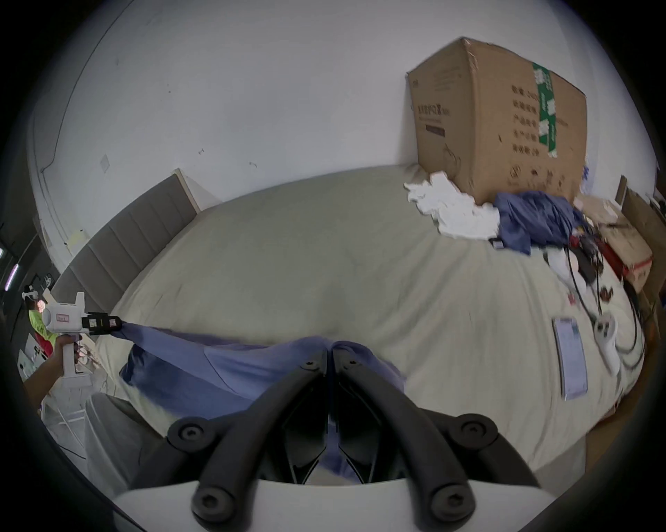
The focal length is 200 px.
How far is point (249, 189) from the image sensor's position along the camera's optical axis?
3.706 feet

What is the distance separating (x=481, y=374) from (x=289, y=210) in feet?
2.425

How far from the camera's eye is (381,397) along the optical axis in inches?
2.42

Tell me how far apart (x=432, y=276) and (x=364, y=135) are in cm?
86.7

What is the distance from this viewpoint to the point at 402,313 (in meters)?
0.301

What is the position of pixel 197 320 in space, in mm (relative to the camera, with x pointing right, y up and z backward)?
(-322, -129, -385)

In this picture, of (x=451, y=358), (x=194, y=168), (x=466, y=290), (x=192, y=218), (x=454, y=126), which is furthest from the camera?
(x=192, y=218)

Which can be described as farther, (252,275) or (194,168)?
(194,168)

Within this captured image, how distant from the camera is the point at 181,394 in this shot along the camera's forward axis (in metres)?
0.238

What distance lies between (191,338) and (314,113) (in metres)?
1.067

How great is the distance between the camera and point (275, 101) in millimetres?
759

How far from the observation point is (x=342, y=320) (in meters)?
0.318

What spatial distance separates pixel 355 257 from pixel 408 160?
2.701 ft

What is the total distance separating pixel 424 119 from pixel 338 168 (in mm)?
531

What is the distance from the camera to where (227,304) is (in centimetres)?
40.6

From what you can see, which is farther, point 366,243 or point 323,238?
point 323,238

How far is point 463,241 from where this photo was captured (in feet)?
1.271

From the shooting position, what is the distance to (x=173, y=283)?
53.6 centimetres

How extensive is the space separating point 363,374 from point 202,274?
619 mm

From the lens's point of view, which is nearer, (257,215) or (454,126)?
(454,126)

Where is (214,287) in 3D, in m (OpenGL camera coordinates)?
(-0.317, -0.056, -0.464)

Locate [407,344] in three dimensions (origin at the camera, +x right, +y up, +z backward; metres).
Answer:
(0.108, -0.114, -0.259)

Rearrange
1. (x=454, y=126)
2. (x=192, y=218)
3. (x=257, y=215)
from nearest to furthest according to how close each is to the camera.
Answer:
(x=454, y=126), (x=257, y=215), (x=192, y=218)
